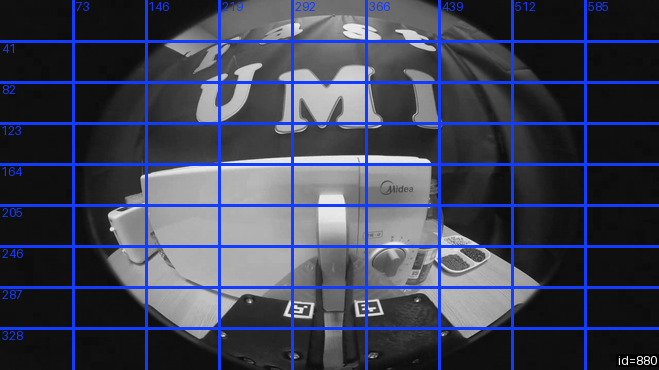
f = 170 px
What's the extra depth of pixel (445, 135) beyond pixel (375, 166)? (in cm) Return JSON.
{"value_cm": 38.5}
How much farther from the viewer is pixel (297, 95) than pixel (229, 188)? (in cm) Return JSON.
{"value_cm": 34.6}
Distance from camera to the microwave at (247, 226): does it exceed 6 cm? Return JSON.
{"value": true}
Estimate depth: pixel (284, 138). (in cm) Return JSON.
{"value_cm": 50.5}
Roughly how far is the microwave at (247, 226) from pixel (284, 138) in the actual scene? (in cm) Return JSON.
{"value_cm": 44.5}
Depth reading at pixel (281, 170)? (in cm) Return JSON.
{"value_cm": 12.7}
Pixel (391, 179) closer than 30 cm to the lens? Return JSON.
{"value": true}
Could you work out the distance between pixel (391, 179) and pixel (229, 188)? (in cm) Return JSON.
{"value_cm": 13.9}
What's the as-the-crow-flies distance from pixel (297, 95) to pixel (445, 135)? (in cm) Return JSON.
{"value_cm": 56.9}
